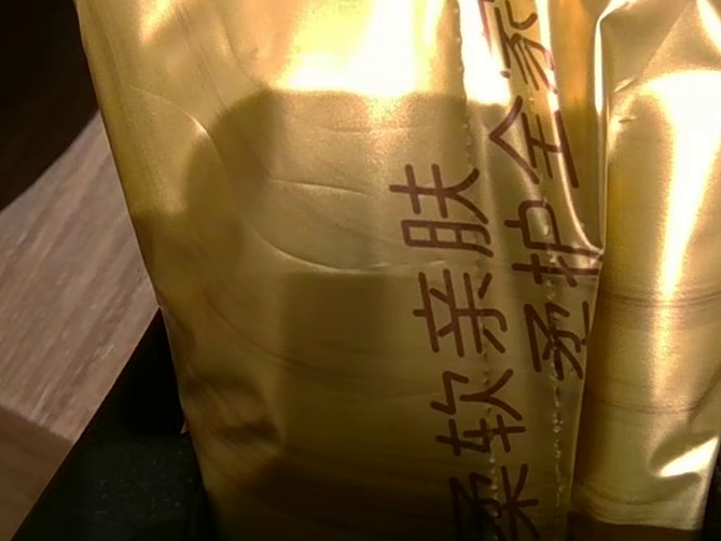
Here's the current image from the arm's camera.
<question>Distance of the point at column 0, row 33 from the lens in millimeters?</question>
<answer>205 mm.</answer>
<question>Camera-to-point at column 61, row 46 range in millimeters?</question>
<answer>208 mm.</answer>
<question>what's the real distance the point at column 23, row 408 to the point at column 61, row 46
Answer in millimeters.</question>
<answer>111 mm.</answer>
